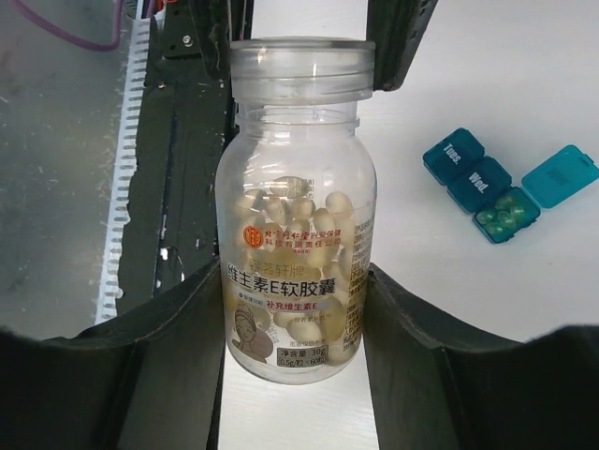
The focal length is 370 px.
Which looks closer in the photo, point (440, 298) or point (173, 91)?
point (440, 298)

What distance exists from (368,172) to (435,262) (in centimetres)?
20.5

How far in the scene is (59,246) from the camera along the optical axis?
0.392 m

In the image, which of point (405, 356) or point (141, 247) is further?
point (141, 247)

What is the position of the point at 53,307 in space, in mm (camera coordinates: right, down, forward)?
(-261, 87, 384)

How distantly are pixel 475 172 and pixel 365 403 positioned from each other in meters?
0.197

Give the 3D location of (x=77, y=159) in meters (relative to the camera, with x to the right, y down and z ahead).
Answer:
(-0.248, -0.072, 0.403)

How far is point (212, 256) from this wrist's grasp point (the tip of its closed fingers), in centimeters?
21.0

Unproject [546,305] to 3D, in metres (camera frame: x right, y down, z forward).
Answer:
(0.178, 0.058, 0.263)

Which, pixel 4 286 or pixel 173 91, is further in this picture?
pixel 4 286

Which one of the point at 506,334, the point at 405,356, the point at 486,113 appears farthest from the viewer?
the point at 486,113

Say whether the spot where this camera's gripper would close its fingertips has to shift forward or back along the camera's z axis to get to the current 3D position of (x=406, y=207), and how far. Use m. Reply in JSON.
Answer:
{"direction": "forward", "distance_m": 0.151}

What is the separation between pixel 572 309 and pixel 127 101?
1.473 feet

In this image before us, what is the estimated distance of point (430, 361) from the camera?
63 millimetres

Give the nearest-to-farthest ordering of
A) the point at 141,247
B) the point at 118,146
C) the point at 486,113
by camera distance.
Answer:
1. the point at 486,113
2. the point at 141,247
3. the point at 118,146

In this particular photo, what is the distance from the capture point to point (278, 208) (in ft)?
0.311

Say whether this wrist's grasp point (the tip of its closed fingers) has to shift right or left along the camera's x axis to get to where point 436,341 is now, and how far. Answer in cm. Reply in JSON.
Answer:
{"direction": "right", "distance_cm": 2.8}

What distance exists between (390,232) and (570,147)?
5.26 inches

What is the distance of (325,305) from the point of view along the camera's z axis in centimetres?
10.7

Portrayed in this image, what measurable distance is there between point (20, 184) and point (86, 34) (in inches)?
7.55

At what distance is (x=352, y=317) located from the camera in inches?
4.57

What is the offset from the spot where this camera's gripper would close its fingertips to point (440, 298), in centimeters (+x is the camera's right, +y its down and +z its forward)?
(11.1, 3.9, 13.4)

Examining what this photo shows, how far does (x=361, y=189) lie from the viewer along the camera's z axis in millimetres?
103

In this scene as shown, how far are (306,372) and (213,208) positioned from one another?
257 millimetres

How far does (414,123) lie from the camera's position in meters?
0.309

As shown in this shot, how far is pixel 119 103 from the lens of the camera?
15.66 inches

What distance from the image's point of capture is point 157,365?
0.252ft
